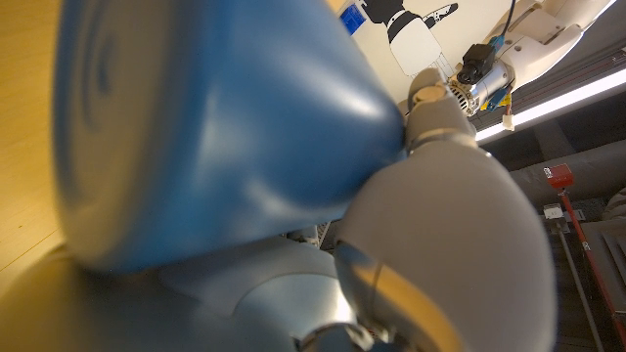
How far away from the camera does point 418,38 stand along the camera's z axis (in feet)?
10.992

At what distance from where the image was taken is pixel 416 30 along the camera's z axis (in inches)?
130.59

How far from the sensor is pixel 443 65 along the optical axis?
11.130 ft

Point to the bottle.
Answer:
(206, 127)

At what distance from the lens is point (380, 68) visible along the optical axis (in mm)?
3722
